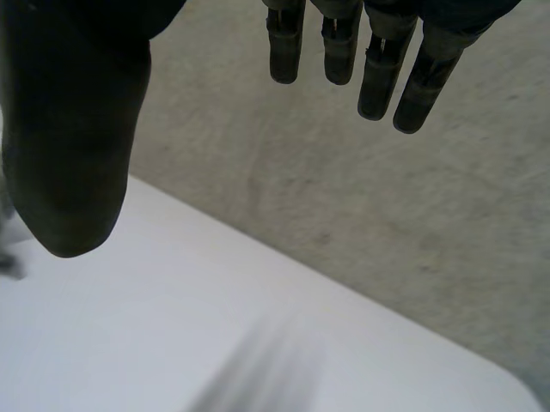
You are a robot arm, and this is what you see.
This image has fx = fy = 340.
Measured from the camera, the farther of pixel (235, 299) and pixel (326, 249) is pixel (326, 249).
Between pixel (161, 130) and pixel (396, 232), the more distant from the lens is pixel (161, 130).
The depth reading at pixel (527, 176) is 575mm.
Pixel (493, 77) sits 570mm from the camera.
